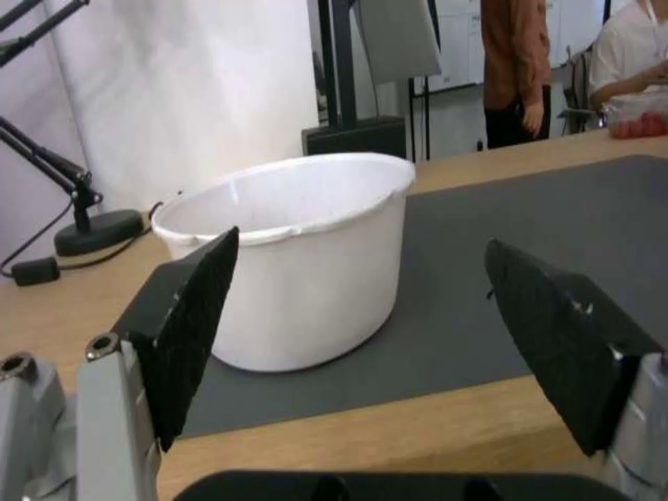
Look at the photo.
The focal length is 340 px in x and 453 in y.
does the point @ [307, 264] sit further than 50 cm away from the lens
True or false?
False.

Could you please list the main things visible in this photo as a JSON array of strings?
["white round tub", "dark grey mat", "wooden table", "black gripper fingers", "black lamp-like stand", "black cable", "clear container with red items", "two people partly in view"]

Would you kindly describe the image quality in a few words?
Slightly soft and grainy, with bright indoor light

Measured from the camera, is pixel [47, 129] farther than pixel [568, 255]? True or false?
True.

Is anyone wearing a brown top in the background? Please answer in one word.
Yes

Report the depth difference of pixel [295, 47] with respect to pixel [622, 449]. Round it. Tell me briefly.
Looks like 68 cm.

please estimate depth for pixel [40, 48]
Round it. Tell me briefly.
It's 68 cm away.

